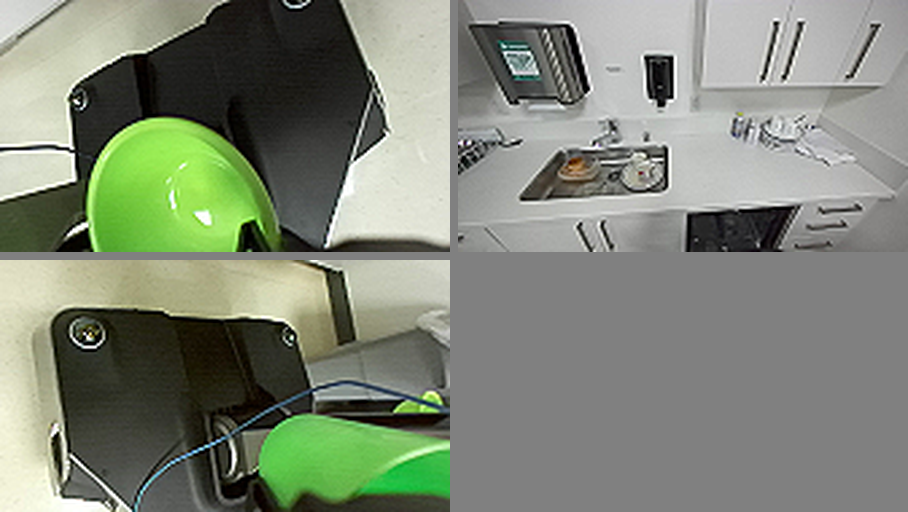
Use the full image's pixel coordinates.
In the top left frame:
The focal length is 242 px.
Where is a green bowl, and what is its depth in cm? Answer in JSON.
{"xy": [177, 191], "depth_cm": 18.0}
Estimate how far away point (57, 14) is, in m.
1.036
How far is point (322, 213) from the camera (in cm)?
35.7
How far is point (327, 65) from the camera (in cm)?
38.3
